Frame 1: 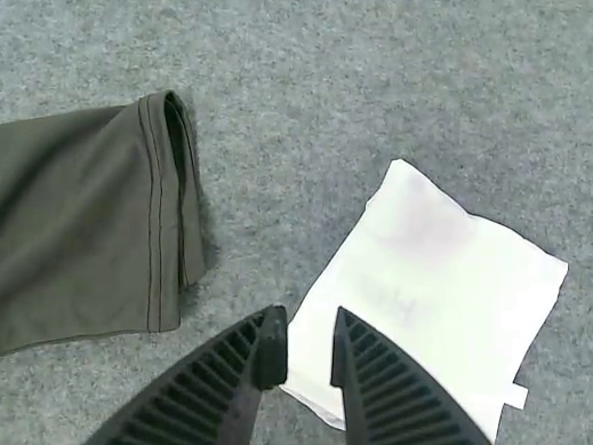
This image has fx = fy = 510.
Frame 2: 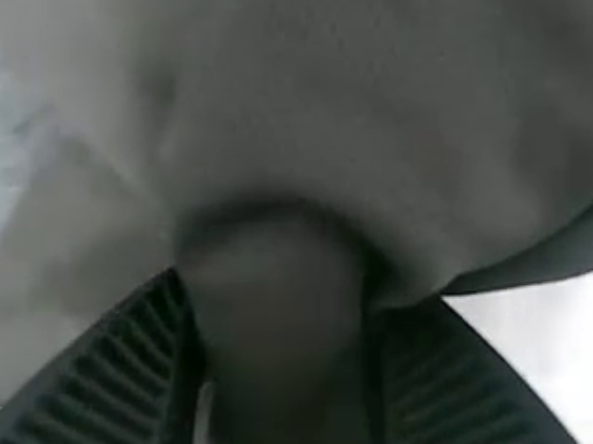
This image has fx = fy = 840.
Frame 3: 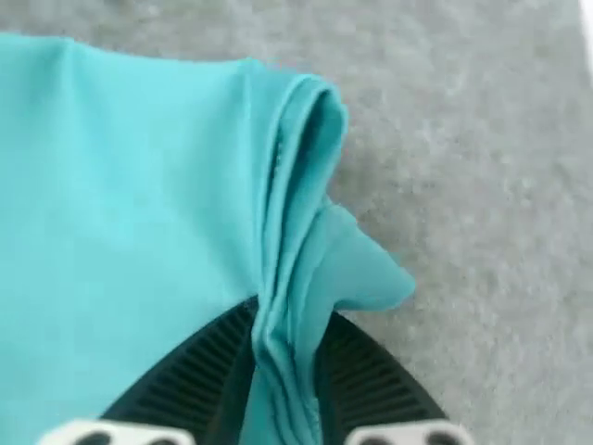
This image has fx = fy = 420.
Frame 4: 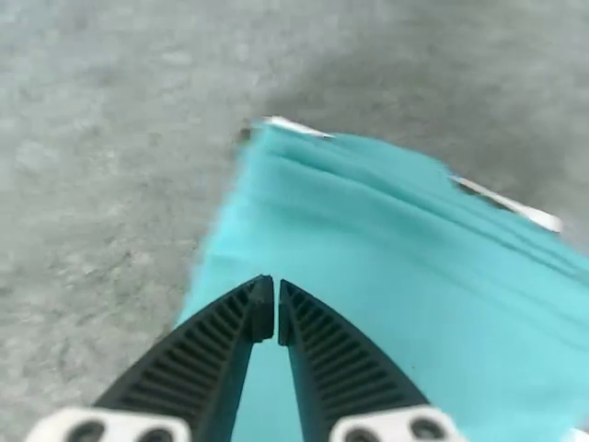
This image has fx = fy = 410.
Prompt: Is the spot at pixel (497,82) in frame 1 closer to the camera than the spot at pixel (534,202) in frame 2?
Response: no

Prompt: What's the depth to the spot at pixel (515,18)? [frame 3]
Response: 185 millimeters

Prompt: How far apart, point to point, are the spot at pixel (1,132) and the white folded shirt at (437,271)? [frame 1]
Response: 294 millimeters

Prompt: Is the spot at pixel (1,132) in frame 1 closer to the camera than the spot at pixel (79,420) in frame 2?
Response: no

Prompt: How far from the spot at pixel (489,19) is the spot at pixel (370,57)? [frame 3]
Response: 63 millimeters

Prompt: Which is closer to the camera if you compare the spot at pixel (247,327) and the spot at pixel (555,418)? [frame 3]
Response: the spot at pixel (247,327)

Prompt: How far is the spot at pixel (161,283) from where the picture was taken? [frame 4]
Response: 205 millimeters

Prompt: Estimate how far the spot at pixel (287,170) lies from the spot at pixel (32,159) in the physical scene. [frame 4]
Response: 120 millimeters

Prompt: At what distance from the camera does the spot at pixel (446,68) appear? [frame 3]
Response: 175 millimeters

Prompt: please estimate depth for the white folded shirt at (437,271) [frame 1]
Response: 345 millimeters

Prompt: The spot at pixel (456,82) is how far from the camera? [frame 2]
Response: 114 millimeters

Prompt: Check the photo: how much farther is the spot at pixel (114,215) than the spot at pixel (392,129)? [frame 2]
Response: 86 millimeters

